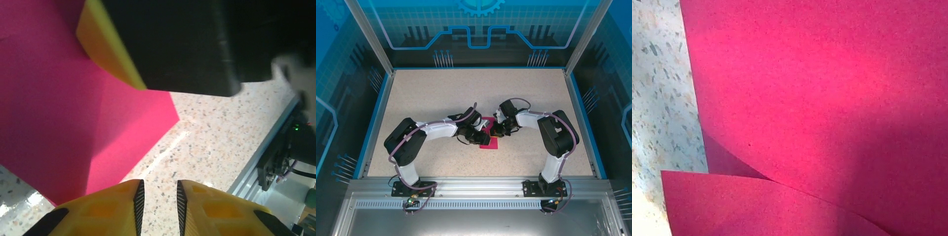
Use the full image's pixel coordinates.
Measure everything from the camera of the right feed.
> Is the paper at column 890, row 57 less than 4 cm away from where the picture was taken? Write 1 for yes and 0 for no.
0
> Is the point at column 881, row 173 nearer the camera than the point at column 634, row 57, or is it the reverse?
The point at column 881, row 173 is closer to the camera.
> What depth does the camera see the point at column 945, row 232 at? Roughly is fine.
Roughly 7 cm from the viewpoint.
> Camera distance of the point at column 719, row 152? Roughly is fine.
12 cm.
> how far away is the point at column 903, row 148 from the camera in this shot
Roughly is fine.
It's roughly 7 cm from the lens.
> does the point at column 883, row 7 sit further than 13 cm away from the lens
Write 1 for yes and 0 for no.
0
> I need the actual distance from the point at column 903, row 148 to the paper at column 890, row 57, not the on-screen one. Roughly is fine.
Roughly 2 cm in a straight line.
